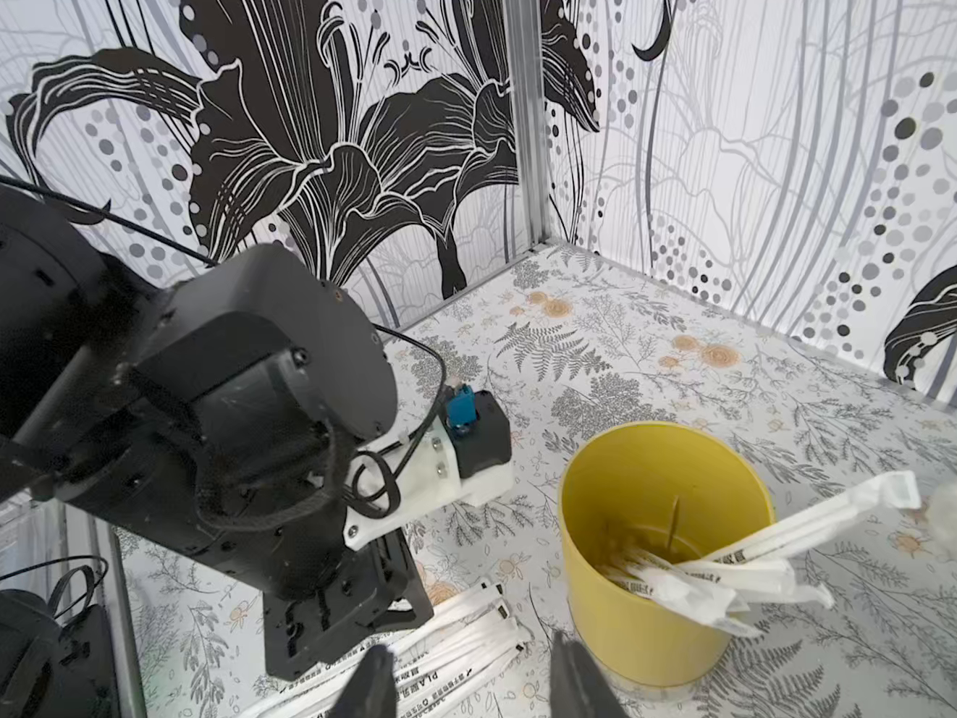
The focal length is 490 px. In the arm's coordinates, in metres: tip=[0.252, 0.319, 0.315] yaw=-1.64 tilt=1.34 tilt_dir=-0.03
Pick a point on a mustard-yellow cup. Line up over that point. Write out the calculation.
Mustard-yellow cup: at (651, 476)
Where the gripper would land: below the image
Error right in the image ≈ 0.093 m
Error up in the image ≈ 0.187 m
Image right, in the arm's axes = (cos(yaw), sin(yaw)) = (cos(-1.64), sin(-1.64)) = (-0.069, -0.998)
Image up, in the arm's axes = (-sin(yaw), cos(yaw)) = (0.998, -0.069)
Move = error right * image right + error up * image up = 0.093 * (-0.069, -0.998) + 0.187 * (0.998, -0.069) = (0.180, -0.106) m
Target = tip + move = (0.252, 0.319) + (0.180, -0.106) = (0.432, 0.213) m
Length of the move = sqrt(0.180^2 + (-0.106)^2) = 0.209 m
Lined up before the move (within 0.02 m)? 0.209 >= 0.02, so no
